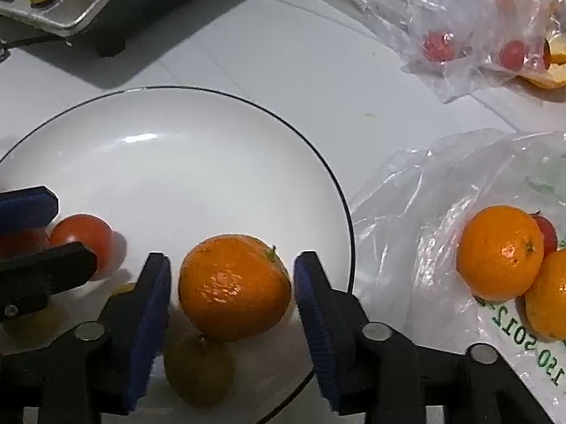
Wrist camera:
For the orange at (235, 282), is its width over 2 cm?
Yes.

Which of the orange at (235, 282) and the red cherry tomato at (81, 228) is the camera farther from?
red cherry tomato

